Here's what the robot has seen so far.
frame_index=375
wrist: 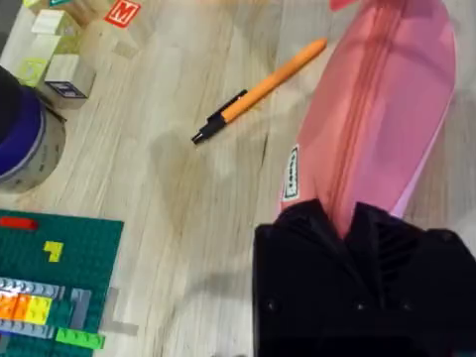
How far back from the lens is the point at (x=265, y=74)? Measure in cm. 32.1
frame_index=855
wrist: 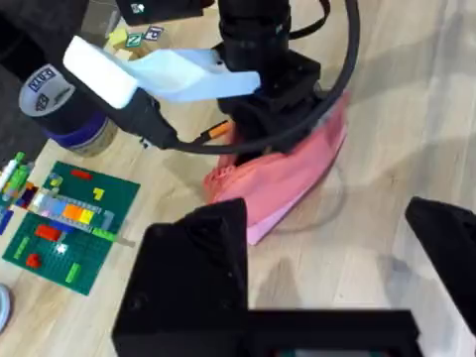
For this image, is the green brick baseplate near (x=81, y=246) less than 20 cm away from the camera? no
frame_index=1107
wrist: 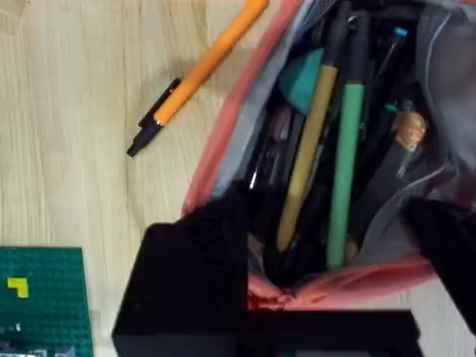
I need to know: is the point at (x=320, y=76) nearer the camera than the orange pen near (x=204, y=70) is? yes
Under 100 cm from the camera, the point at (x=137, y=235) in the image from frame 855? yes
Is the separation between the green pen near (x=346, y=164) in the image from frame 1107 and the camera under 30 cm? yes
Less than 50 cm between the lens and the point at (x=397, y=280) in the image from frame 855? yes
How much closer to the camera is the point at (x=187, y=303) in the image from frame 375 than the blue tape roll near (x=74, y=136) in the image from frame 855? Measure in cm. 25.2
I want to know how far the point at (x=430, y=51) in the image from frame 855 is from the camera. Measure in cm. 48.3
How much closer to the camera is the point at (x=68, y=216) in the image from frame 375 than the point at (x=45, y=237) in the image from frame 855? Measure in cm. 17.5
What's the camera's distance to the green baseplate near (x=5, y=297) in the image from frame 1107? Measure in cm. 30.0
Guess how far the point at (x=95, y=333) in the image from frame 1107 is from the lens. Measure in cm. 29.7
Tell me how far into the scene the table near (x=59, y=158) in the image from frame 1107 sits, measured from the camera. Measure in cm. 27.8
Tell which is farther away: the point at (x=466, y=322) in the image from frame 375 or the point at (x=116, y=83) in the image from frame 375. point at (x=116, y=83) in the image from frame 375
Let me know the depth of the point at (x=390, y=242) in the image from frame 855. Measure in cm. 39.8
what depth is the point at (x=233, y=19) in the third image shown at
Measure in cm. 24.1
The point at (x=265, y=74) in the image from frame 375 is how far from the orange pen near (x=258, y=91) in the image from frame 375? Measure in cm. 2.5
